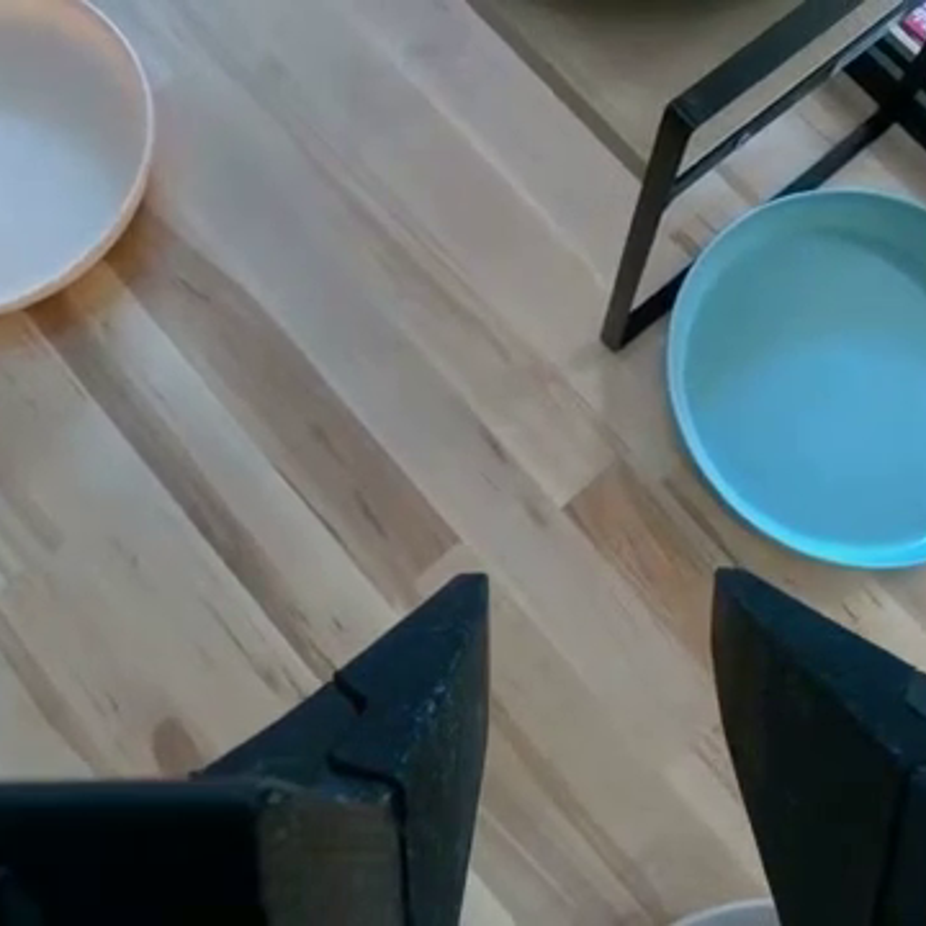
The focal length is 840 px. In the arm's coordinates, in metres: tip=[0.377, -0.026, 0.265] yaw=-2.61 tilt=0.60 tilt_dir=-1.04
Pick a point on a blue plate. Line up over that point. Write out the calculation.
Blue plate: pixel (857, 358)
Spot straight below the gripper: (552, 649)
Error right in the image ≈ 0.151 m
Error up in the image ≈ 0.141 m
Image right, in the arm's axes = (cos(yaw), sin(yaw)) = (cos(-2.61), sin(-2.61)) = (-0.862, -0.507)
Image up, in the arm's axes = (-sin(yaw), cos(yaw)) = (0.507, -0.862)
Move = error right × image right + error up × image up = 0.151 × (-0.862, -0.507) + 0.141 × (0.507, -0.862) = (-0.059, -0.198) m
Target = tip + move = (0.377, -0.026) + (-0.059, -0.198) = (0.318, -0.224) m
Distance to move = √((-0.059)² + (-0.198)²) = 0.207 m
Already lined up (within 0.02 m)? 0.207 ≥ 0.02, so no
